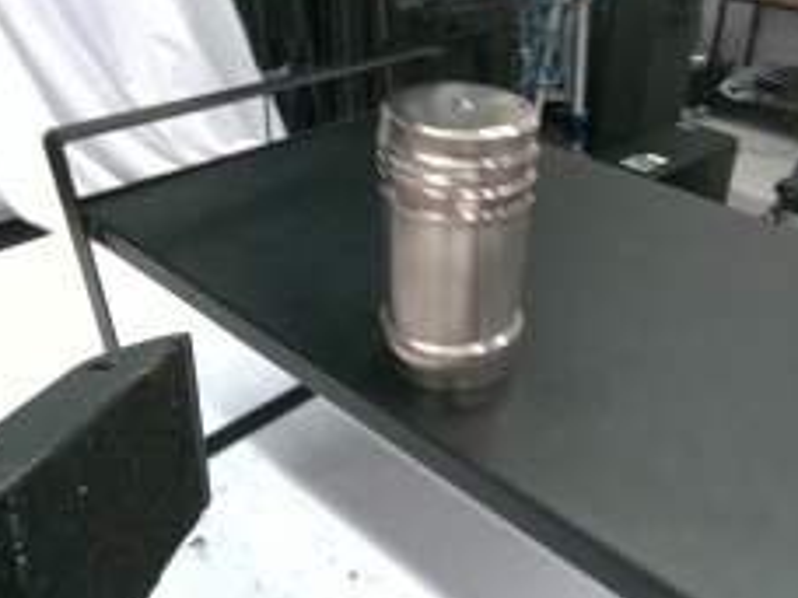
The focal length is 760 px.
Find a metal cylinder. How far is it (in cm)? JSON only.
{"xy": [453, 232], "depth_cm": 19.3}
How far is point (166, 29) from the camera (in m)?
1.747
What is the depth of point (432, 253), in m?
0.197
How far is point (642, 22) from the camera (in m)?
2.247
